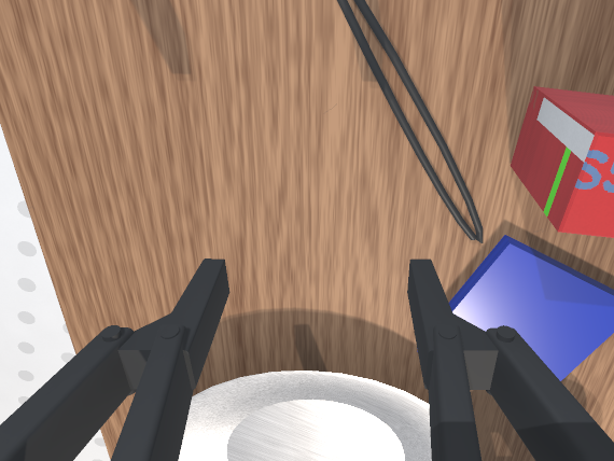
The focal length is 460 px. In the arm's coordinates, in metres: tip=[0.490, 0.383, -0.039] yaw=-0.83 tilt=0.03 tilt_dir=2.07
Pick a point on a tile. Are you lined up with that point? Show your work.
Tile: at (542, 304)
Where the gripper would land: (328, 202)
Offset right in the image ≈ 0.101 m
Offset up in the image ≈ -0.049 m
Image right, in the arm's axes = (cos(yaw), sin(yaw)) = (cos(-0.83), sin(-0.83)) = (0.675, -0.738)
Image up, in the arm's axes = (-sin(yaw), cos(yaw)) = (0.738, 0.675)
Move = offset right × image right + offset up × image up = 0.101 × (0.675, -0.738) + (-0.049) × (0.738, 0.675) = (0.032, -0.108) m
New position = tip + move = (0.490, 0.383) + (0.032, -0.108) = (0.522, 0.275) m
Length of the move = √(0.032² + (-0.108)²) = 0.113 m
Lined up (within 0.02 m)? 0.113 ≥ 0.02, so no
